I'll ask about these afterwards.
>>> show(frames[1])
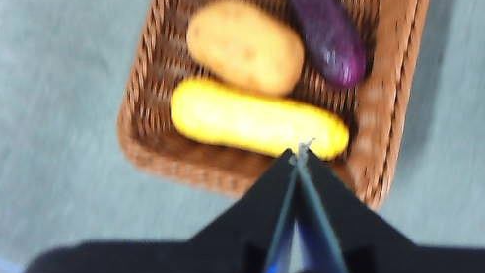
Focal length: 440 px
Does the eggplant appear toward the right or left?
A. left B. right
B
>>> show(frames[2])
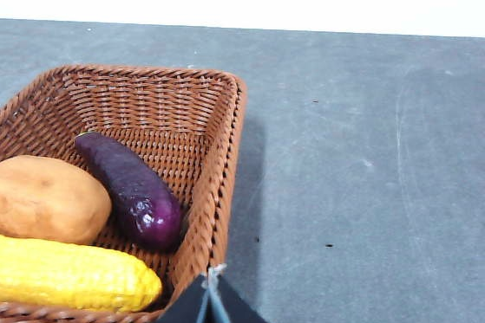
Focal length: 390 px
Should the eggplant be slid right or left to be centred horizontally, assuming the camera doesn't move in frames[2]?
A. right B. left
A
